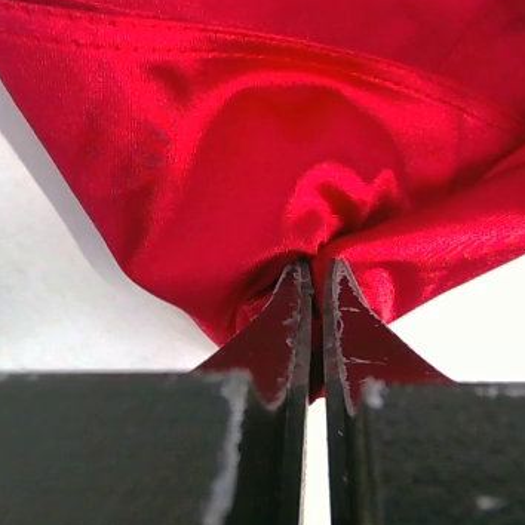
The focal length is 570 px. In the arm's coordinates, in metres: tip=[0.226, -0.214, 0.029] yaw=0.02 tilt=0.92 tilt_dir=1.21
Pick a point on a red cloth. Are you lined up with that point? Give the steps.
Red cloth: at (365, 55)
Spot straight below the gripper: (287, 258)
Error right in the image ≈ 0.022 m
Error up in the image ≈ 0.059 m
Image right, in the arm's axes = (cos(yaw), sin(yaw)) = (cos(0.02), sin(0.02)) = (1.000, 0.020)
Image up, in the arm's axes = (-sin(yaw), cos(yaw)) = (-0.020, 1.000)
Move = error right × image right + error up × image up = 0.022 × (1.000, 0.020) + 0.059 × (-0.020, 1.000) = (0.021, 0.059) m
Goal = tip + move = (0.226, -0.214) + (0.021, 0.059) = (0.247, -0.155) m
Length of the move = √(0.021² + 0.059²) = 0.063 m
Lined up (within 0.02 m)? 0.063 ≥ 0.02, so no
